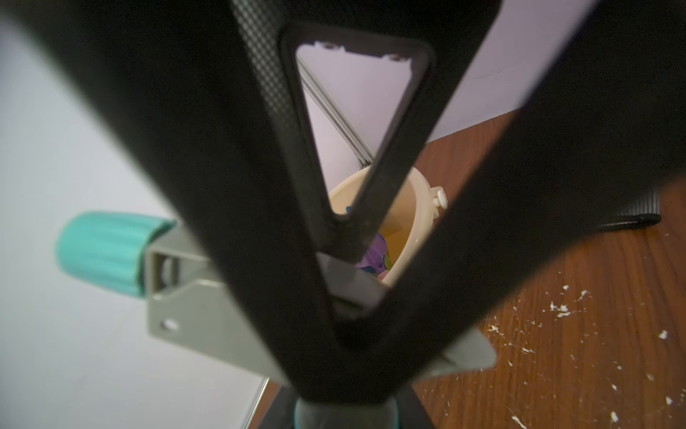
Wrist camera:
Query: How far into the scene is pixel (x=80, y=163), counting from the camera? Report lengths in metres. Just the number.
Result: 0.371
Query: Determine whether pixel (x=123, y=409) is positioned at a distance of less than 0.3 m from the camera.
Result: No.
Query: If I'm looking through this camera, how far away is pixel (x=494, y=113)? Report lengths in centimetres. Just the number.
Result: 51.8
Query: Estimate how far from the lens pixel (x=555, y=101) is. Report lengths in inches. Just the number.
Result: 1.2
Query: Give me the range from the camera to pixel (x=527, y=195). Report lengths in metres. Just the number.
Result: 0.034
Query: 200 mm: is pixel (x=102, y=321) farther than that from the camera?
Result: Yes.
